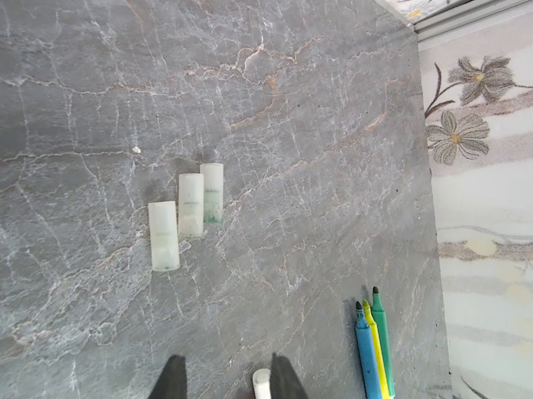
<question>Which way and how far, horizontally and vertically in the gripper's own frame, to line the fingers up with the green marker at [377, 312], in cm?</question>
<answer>right by 17.1, down by 19.5</answer>
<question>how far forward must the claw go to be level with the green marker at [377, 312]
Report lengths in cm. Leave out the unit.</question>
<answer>20.3</answer>
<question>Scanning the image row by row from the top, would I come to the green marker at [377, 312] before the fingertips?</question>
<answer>yes</answer>
